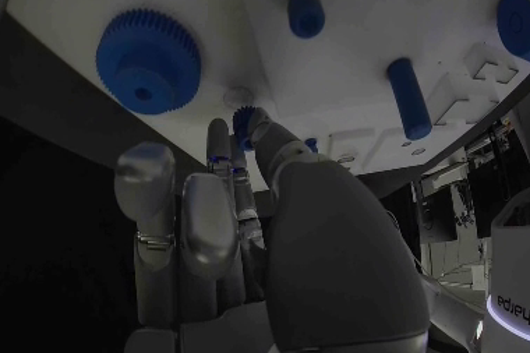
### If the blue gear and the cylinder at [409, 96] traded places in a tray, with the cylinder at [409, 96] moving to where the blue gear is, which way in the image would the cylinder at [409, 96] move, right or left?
Left.

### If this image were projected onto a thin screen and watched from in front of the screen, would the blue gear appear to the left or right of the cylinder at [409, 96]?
Left.

